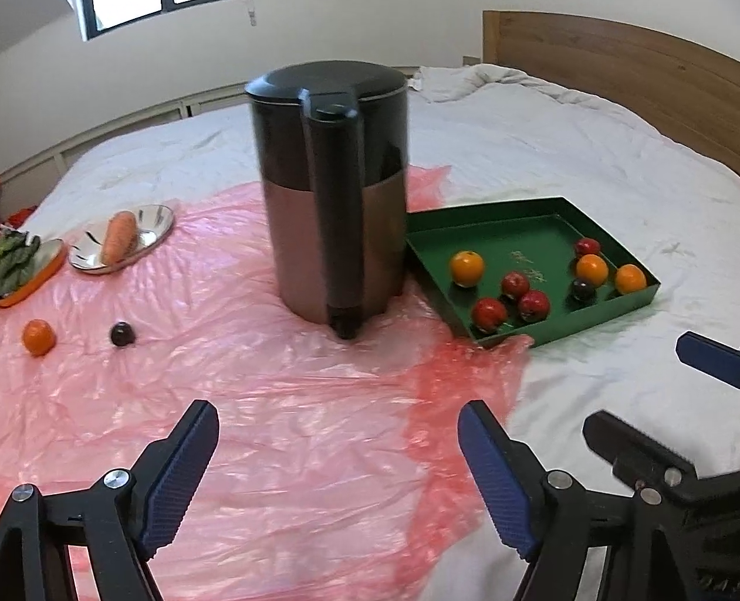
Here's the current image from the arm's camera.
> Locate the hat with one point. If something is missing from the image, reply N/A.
N/A
> farther from camera: the point at (127, 186) or the point at (175, 255)? Answer in a sentence.
The point at (127, 186) is the farther one.
> Guess how far the pink plastic sheet located at (273, 440) is from the lens. [millimetres] Answer in a sentence. If something is missing from the image, reply N/A.
Its depth is about 232 mm.
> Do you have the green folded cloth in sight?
no
> Where in the image can you see the black-and-steel kettle? If something is missing from the image, reply N/A.
(333, 194)
